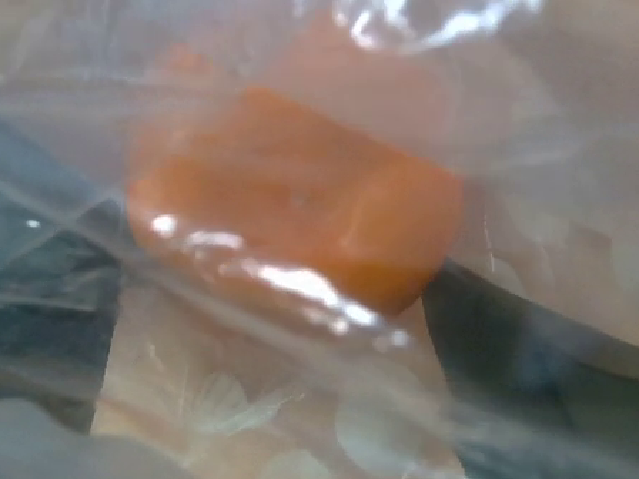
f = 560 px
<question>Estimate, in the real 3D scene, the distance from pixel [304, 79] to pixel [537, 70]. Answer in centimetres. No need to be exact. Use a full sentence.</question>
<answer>In the real scene, pixel [304, 79] and pixel [537, 70] are separated by 7 cm, point to point.</answer>
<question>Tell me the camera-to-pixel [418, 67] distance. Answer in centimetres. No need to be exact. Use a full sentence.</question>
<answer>The estimated depth of pixel [418, 67] from the camera is 16 cm.</answer>
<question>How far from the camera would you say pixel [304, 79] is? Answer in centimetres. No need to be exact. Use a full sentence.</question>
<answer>In this image, the depth of pixel [304, 79] is roughly 17 cm.</answer>
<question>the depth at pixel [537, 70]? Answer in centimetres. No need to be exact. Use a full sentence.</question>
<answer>The camera sees pixel [537, 70] at a depth of 15 cm.</answer>
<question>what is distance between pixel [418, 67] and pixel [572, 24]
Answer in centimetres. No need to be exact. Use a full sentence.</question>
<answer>In the real scene, pixel [418, 67] and pixel [572, 24] are separated by 4 cm, point to point.</answer>
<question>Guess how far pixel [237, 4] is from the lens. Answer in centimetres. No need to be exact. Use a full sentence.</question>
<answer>Along the camera's viewing axis, pixel [237, 4] is 18 cm out.</answer>
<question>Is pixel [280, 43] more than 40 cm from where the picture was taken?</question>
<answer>no</answer>
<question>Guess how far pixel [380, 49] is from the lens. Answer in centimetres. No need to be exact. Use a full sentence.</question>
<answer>Measured from the camera, pixel [380, 49] is 17 cm away.</answer>
